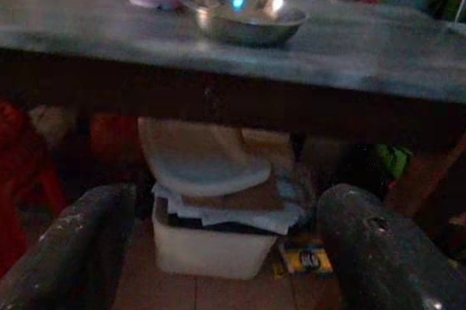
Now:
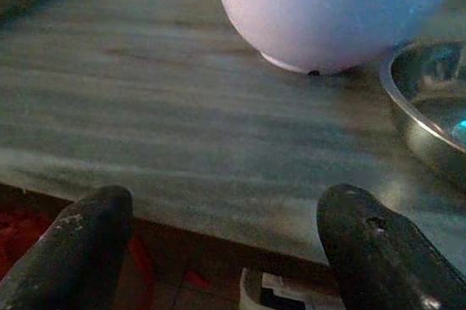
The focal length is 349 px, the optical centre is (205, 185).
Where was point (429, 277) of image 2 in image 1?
on the gripper
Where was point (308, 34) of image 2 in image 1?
out of view
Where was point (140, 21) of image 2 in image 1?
out of view
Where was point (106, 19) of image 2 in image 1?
out of view
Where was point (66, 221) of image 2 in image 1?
on the gripper
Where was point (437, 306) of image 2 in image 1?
on the gripper
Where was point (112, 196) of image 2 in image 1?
on the gripper
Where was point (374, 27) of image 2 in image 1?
out of view
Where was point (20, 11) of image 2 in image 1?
out of view
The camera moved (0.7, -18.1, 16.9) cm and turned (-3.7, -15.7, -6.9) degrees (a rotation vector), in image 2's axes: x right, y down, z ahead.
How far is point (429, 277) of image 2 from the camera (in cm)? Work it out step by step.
Match in image 1: it moves with the camera, so can't triangulate
Depth ~ 6.0 cm
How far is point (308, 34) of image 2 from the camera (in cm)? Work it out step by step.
Match in image 1: out of view, so can't triangulate
Depth ~ 19.0 cm
